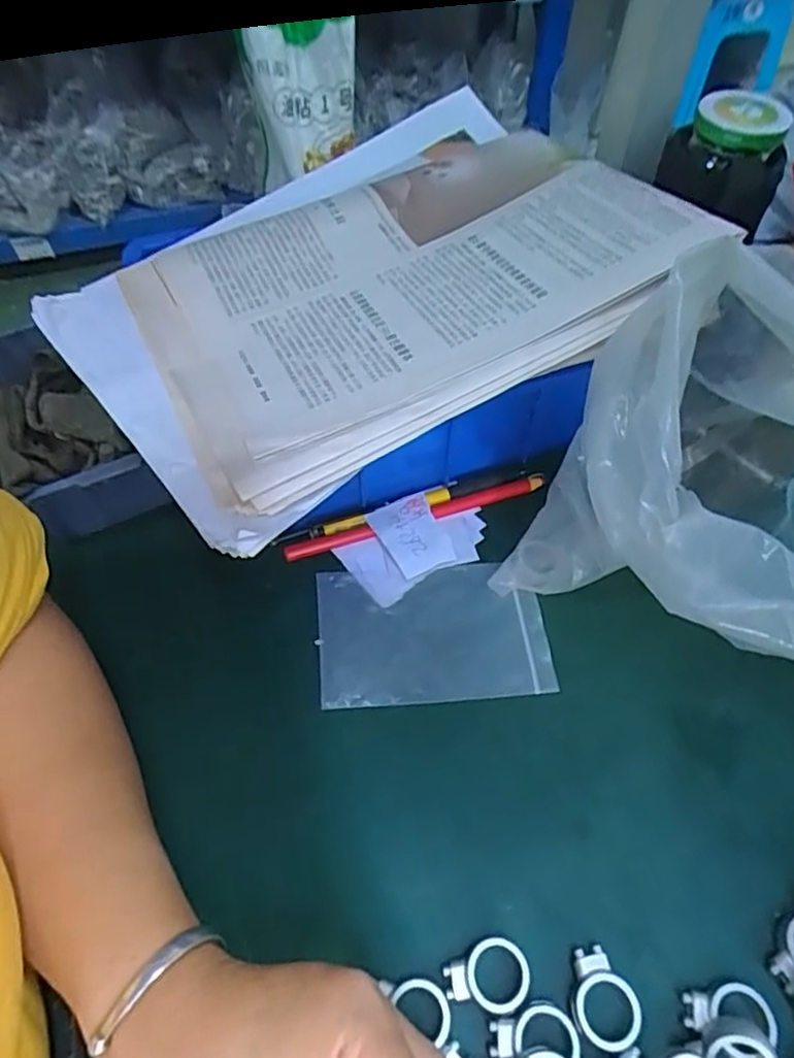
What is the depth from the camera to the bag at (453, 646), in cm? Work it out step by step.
Opposite edges: (316, 643), (546, 629)
Physical size across the view ≈ 12.6 cm
Size in the image = √((546 − 316)² + (643 − 629)²) = 230 px
Focal length ≈ 650 px
Depth = focal length × physical size ÷ size in the image = 650 × 12.6 ÷ 230 = 35.6 cm
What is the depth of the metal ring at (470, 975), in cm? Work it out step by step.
Opposite edges: (444, 975), (531, 975)
Physical size across the view ≈ 3.6 cm
Size in the image = 531 − 444 = 87 px
Depth = focal length × physical size ÷ size in the image = 650 × 3.6 ÷ 87 = 26.9 cm
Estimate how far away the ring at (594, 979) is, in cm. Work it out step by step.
Opposite edges: (600, 945), (600, 1050)
Physical size across the view ≈ 4.3 cm
Size in the image = 1050 − 945 = 105 px
Depth = focal length × physical size ÷ size in the image = 650 × 4.3 ÷ 105 = 26.6 cm
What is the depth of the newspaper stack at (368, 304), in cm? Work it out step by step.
Opposite edges: (203, 540), (727, 221)
Physical size across the view ≈ 33.7 cm
Size in the image = √((727 − 203)² + (540 − 221)²) = 613 px
Depth = focal length × physical size ÷ size in the image = 650 × 33.7 ÷ 613 = 35.7 cm
